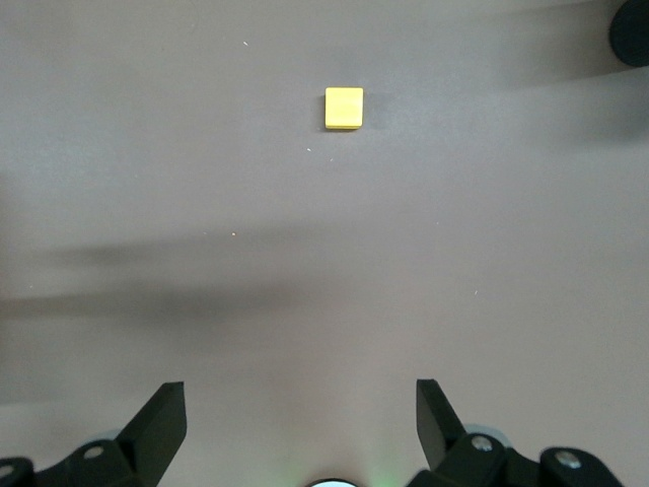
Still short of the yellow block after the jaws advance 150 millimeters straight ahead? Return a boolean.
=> true
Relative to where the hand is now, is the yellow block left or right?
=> right
